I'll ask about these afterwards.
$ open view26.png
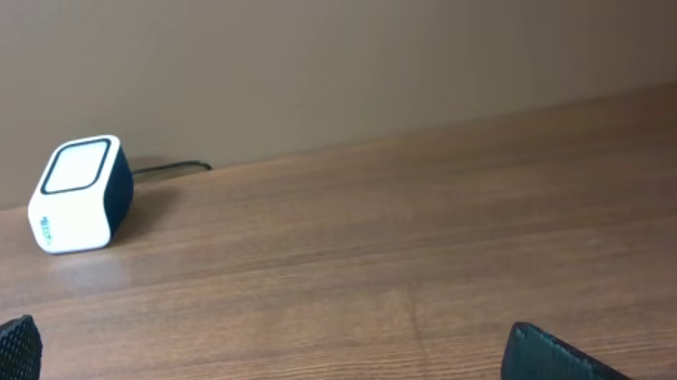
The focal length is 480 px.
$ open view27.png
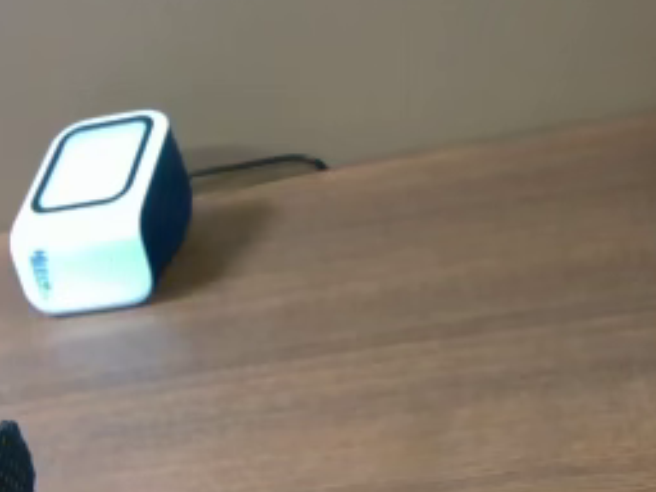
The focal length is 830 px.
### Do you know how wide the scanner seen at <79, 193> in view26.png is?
roughly 11.0 centimeters

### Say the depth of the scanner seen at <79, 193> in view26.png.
roughly 51.2 centimeters

